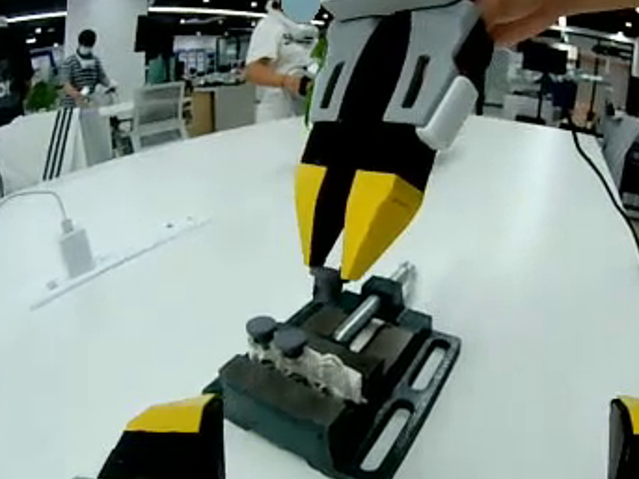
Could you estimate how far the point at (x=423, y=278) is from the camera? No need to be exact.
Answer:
0.39 m
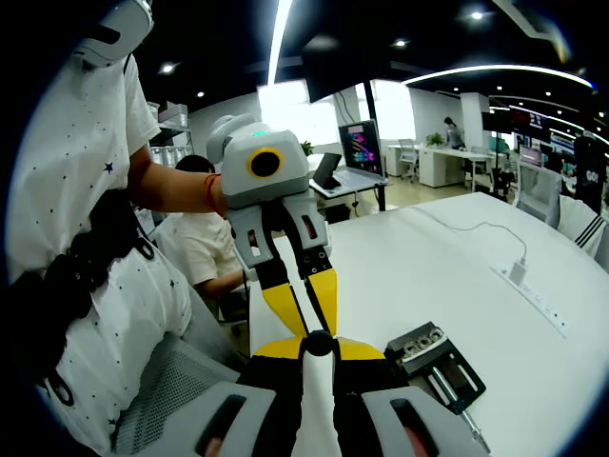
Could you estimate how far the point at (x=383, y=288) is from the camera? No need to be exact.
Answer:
0.39 m
